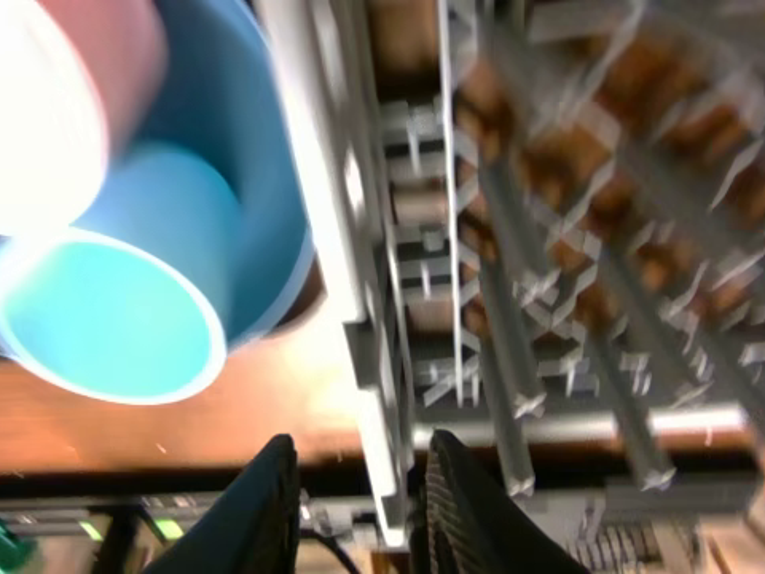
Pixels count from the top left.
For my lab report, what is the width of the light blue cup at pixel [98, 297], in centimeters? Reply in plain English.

From the image, the width of the light blue cup at pixel [98, 297] is estimated at 9.4 cm.

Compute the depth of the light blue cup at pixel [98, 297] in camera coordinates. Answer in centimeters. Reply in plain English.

The light blue cup at pixel [98, 297] is at a depth of 19.6 cm.

